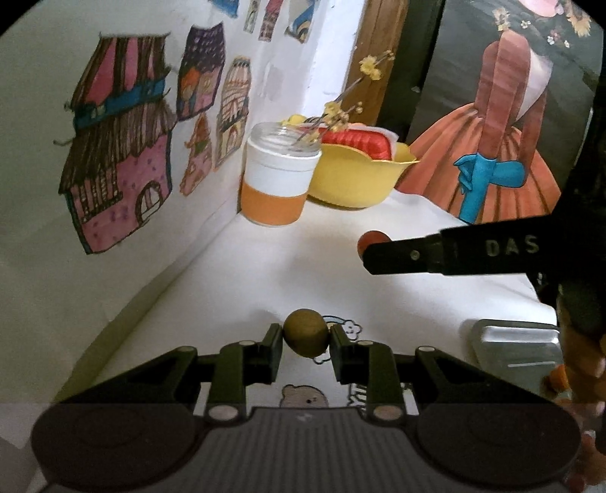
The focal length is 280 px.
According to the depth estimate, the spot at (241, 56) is one hundred ninety-one millimetres from the camera.
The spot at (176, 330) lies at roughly one hundred ninety millimetres from the camera.
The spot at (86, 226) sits one hundred eight millimetres from the camera.
